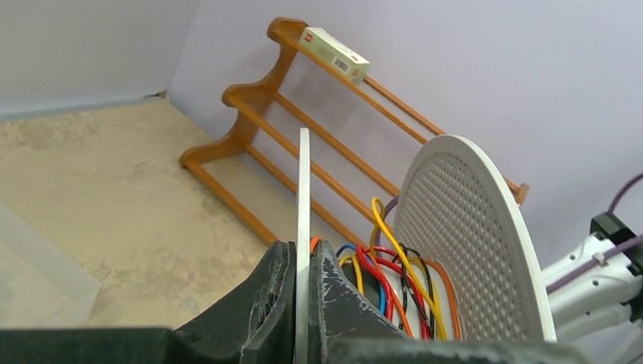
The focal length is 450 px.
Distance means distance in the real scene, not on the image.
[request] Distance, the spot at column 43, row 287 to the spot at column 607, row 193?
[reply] About 0.825 meters.
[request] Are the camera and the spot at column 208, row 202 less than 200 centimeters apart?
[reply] Yep.
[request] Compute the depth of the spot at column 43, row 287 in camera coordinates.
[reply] About 0.526 meters.
